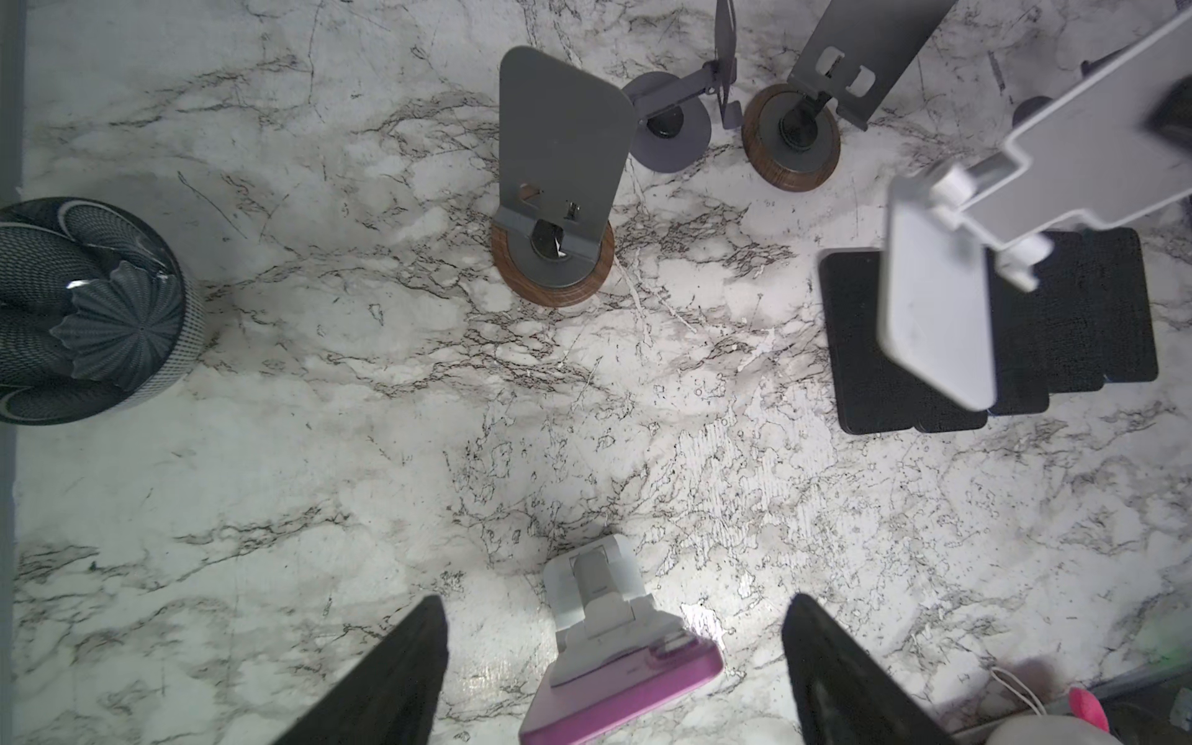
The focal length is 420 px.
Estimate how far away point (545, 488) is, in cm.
30.5
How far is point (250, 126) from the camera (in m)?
0.298
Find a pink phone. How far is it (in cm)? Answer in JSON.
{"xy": [577, 709], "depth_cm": 13.3}
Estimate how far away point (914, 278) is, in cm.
18.9
